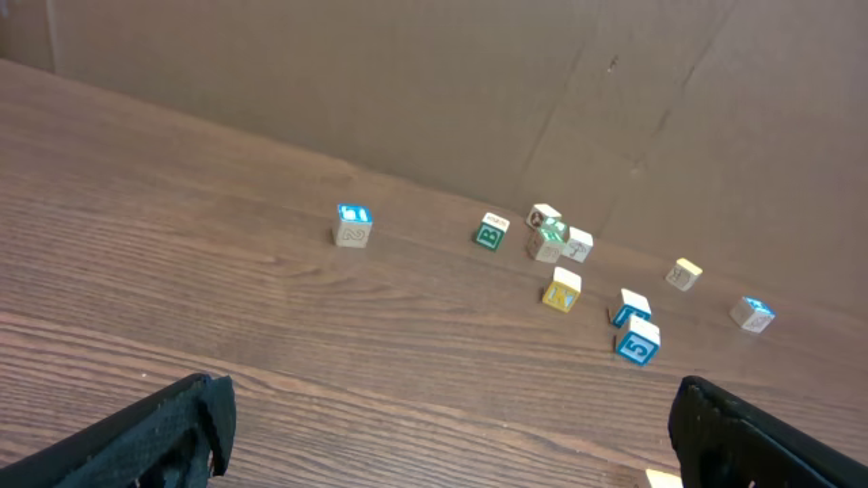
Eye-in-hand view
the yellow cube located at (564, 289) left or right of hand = Right
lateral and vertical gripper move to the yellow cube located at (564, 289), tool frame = 130 millimetres to the right / 165 millimetres down
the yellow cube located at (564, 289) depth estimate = 446 millimetres
